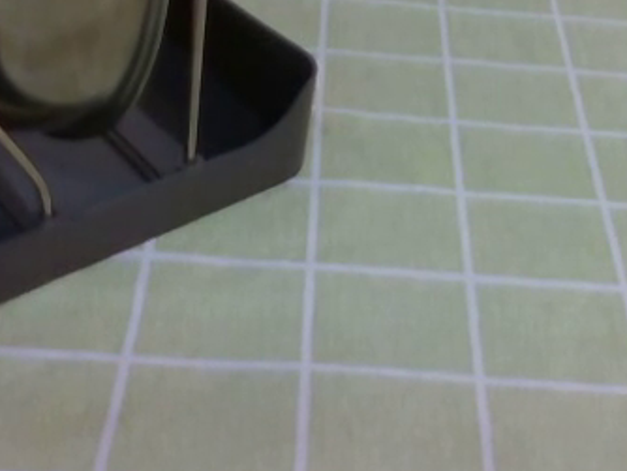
the spot at pixel (504, 216) z-depth ... 40.3 cm.
the spot at pixel (226, 181) z-depth ... 38.1 cm.
the spot at pixel (61, 426) z-depth ... 31.9 cm.
the spot at pixel (64, 361) z-depth ... 33.5 cm.
the spot at pixel (152, 149) z-depth ... 41.1 cm.
